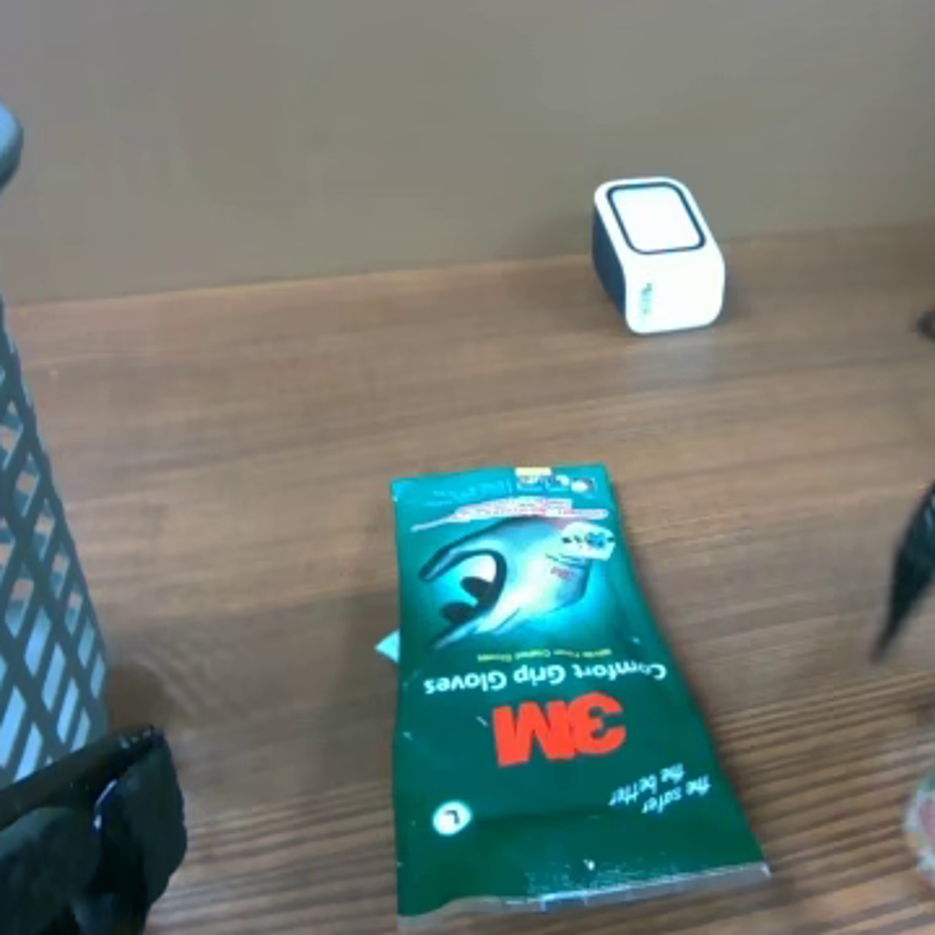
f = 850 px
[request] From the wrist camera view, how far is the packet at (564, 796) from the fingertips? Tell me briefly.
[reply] Roughly 26.1 cm.
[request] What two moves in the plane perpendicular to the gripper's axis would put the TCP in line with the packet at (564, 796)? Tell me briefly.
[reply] Move the gripper 0.9 cm left and 19.3 cm down.
